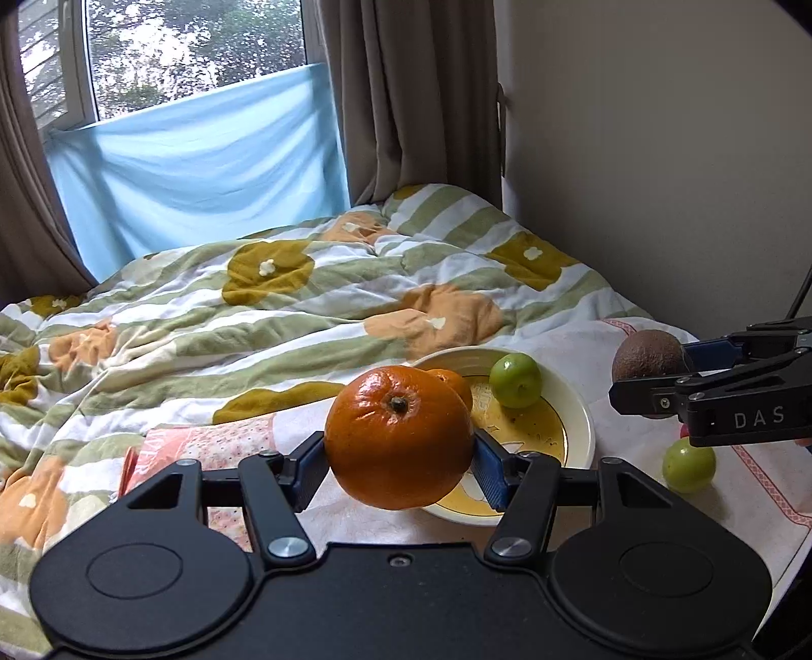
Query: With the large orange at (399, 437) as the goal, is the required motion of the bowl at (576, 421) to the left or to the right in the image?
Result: Left
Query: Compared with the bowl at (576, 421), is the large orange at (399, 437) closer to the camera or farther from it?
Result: Closer
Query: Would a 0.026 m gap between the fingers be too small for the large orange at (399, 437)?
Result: Yep
